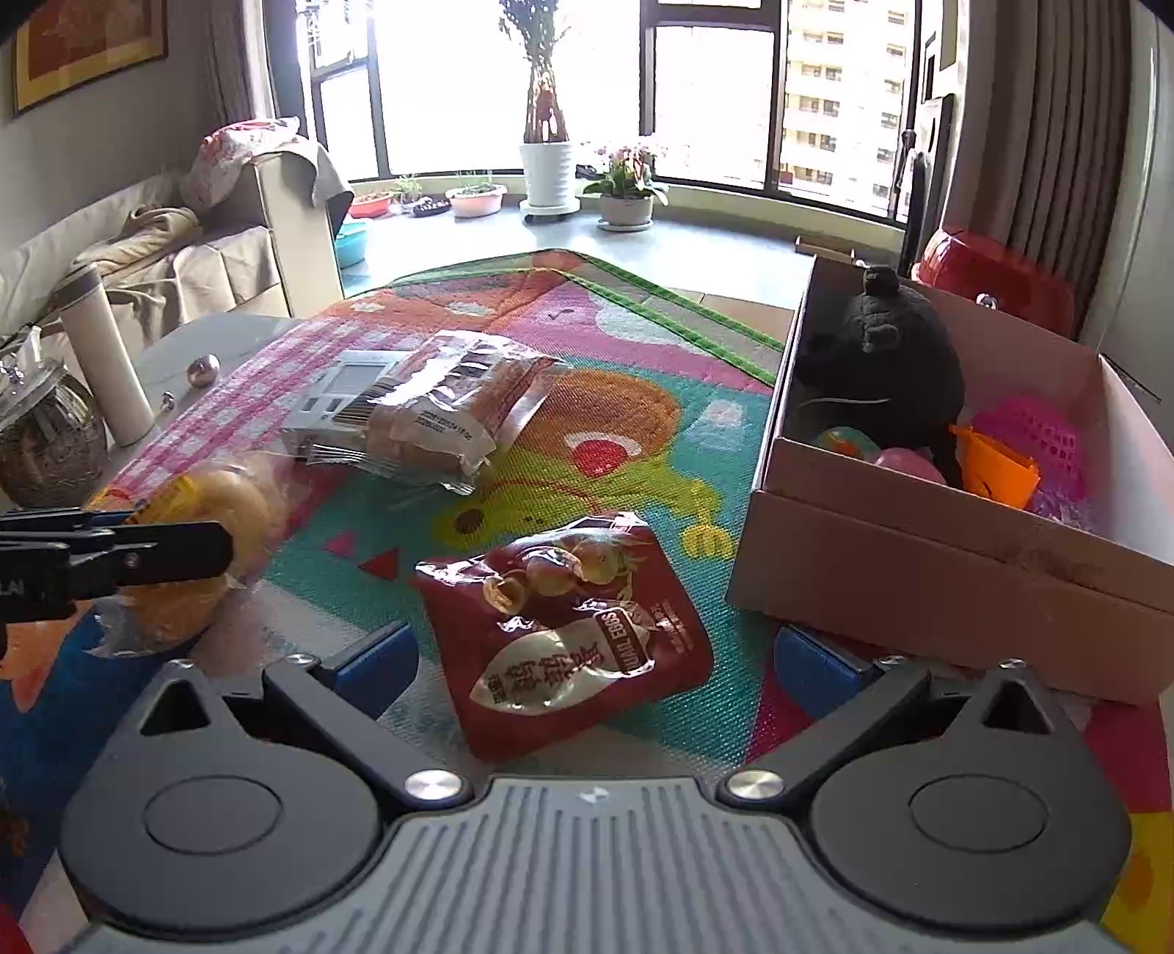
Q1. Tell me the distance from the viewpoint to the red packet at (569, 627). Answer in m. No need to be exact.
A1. 0.16 meters

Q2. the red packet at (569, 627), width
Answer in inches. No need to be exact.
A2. 3 inches

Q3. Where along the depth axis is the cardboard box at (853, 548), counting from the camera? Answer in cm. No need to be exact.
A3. 14 centimeters

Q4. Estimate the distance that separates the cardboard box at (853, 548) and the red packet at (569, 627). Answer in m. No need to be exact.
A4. 0.09 meters

